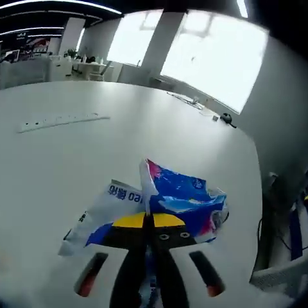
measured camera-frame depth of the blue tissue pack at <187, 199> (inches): 5.4
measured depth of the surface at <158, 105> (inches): 30.5
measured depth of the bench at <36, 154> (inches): 7.7
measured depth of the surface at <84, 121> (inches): 13.9
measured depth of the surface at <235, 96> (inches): 71.4
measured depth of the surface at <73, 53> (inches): 84.9
